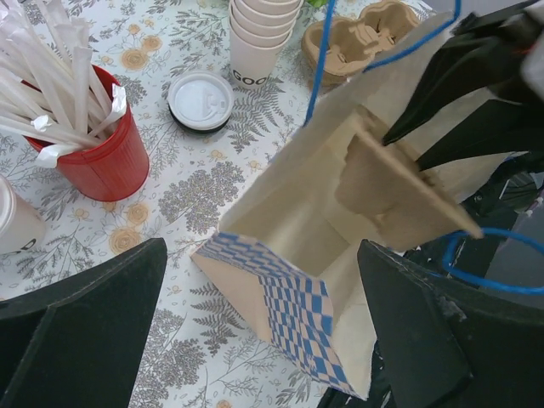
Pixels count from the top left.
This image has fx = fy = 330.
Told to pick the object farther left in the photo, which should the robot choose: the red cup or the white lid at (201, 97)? the red cup
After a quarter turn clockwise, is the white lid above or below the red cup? below
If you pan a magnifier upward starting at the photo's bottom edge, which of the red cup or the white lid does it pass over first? the red cup
